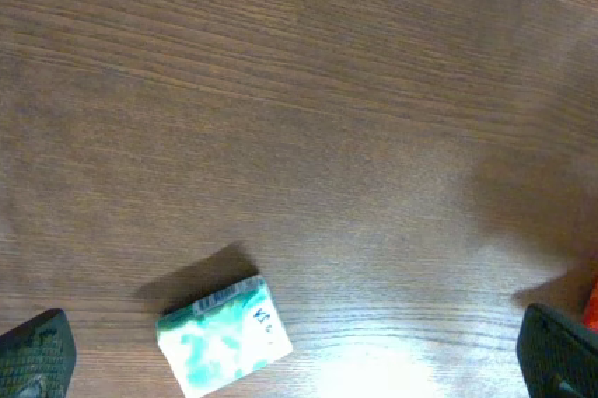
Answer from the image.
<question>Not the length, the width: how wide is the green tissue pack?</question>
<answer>~7.2 centimetres.</answer>
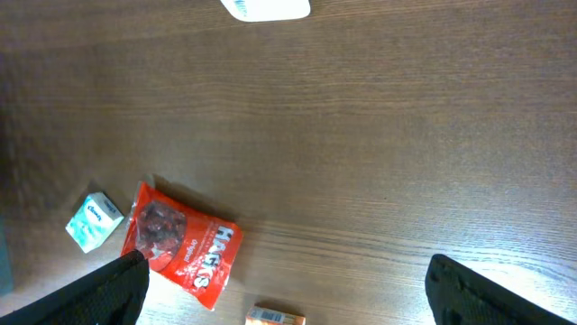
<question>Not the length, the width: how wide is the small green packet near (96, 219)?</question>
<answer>~7.3 centimetres.</answer>
